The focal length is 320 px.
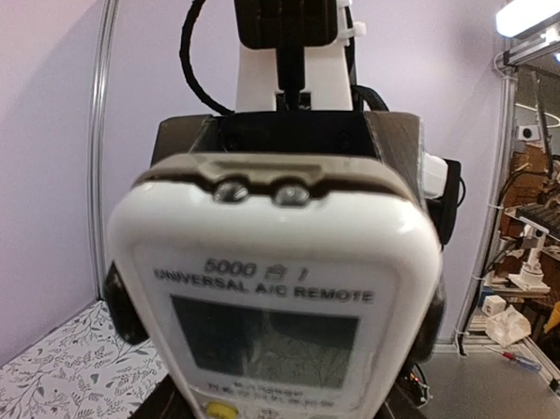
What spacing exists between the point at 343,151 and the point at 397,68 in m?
0.654

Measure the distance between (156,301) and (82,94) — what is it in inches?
33.91

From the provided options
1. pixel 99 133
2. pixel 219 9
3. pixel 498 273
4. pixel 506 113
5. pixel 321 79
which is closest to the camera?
pixel 321 79

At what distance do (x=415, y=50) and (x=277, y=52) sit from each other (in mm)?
673

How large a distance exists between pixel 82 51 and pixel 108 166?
32.3 centimetres

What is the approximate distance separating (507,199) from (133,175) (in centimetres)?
93.8

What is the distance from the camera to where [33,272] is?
0.573 meters

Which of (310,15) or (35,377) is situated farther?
(35,377)

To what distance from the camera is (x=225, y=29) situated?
0.672 meters

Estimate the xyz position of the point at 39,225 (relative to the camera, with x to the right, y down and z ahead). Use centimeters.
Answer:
(-55.4, 3.7, 59.5)

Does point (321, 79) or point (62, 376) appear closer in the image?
point (321, 79)

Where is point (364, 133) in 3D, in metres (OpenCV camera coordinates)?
(0.028, -0.025, 0.101)

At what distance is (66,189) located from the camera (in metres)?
0.679

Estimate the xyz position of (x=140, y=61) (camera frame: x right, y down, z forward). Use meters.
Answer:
(-0.362, -0.385, 0.716)

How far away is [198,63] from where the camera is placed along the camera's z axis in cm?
69.7

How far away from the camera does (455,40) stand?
1.974 ft

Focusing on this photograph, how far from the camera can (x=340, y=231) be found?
3.6 cm

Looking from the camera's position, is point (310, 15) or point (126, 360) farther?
point (126, 360)

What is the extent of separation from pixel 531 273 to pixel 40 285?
5.448ft

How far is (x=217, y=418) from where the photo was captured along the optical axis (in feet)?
0.209

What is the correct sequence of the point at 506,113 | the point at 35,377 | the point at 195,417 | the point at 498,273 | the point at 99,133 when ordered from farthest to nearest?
1. the point at 498,273
2. the point at 99,133
3. the point at 506,113
4. the point at 35,377
5. the point at 195,417

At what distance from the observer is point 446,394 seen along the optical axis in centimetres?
54.3

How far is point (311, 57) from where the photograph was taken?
0.425 feet
